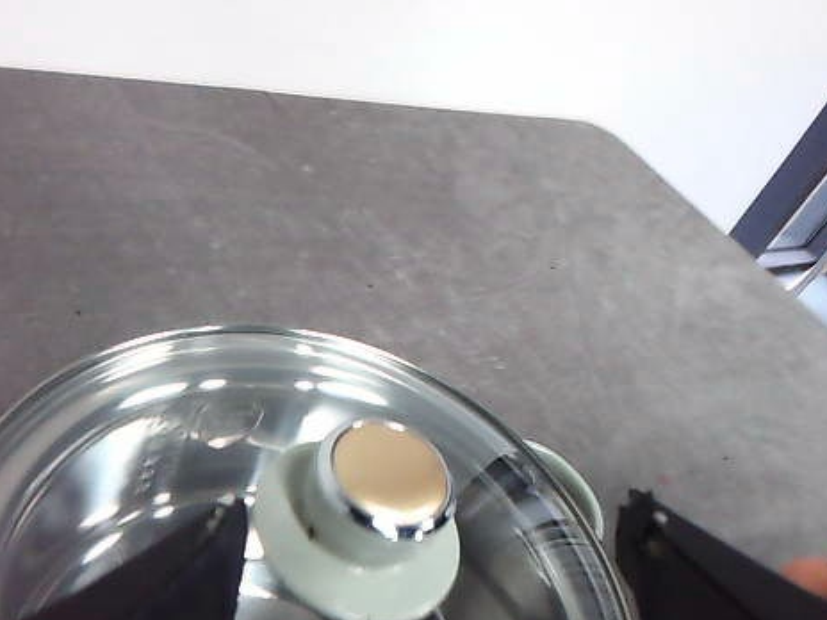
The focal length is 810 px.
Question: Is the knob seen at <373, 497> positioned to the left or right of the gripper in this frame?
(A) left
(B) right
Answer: A

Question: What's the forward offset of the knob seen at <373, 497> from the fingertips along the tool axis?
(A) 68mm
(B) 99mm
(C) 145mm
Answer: B

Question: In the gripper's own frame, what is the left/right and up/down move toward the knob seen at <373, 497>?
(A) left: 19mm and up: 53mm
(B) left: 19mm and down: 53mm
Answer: B

